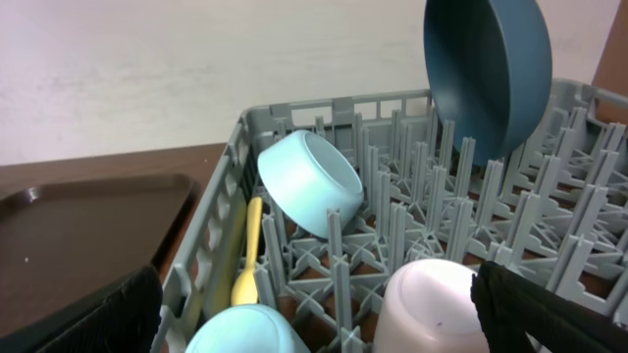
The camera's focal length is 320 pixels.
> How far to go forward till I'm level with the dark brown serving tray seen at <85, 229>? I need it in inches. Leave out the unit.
10.8
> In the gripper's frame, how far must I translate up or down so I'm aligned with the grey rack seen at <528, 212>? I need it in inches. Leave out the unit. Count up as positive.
-2.5
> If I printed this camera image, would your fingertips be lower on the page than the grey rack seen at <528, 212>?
yes
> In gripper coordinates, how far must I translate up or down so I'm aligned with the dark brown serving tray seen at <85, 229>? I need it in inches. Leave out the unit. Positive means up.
-6.6
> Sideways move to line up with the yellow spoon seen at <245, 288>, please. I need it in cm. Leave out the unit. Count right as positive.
-5.9
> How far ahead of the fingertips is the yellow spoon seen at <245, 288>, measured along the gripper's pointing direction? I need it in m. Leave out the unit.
0.142
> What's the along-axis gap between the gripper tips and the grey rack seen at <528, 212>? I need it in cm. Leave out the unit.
15.0
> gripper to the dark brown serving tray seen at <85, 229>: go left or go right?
left
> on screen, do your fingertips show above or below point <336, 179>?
below
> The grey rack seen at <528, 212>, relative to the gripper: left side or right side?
right
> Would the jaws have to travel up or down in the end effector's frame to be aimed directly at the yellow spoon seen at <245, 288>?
down
